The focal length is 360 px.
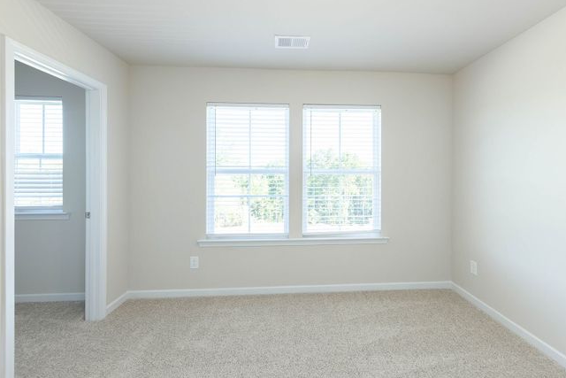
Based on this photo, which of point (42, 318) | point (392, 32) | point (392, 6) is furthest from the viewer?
point (42, 318)

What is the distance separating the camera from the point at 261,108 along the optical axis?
13.0 feet

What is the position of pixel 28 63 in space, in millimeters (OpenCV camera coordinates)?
(-1678, -839, 2468)

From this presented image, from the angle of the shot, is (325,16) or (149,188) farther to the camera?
(149,188)

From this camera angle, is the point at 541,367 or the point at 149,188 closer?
the point at 541,367

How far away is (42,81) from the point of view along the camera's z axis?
150 inches

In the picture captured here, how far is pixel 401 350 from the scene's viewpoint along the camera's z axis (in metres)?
2.69

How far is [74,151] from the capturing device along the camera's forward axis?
3.85m

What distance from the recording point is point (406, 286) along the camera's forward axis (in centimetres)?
404

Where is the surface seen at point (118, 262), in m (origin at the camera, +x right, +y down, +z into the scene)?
(-1.64, 0.73, 3.76)

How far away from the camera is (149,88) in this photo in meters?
3.89

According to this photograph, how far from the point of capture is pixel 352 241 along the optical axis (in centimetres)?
401

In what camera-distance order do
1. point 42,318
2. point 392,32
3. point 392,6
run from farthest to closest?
point 42,318 → point 392,32 → point 392,6

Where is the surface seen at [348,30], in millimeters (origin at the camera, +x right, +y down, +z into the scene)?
(523, -1263, 2787)

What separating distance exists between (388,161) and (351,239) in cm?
97

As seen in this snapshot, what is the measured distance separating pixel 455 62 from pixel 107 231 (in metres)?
3.79

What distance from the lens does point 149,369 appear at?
2.55m

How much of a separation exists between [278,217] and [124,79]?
2162 millimetres

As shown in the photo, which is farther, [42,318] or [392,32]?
[42,318]

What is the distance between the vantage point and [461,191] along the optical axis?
12.5 feet

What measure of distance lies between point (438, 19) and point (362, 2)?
665mm

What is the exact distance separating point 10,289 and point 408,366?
8.50ft

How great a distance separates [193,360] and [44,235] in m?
2.34
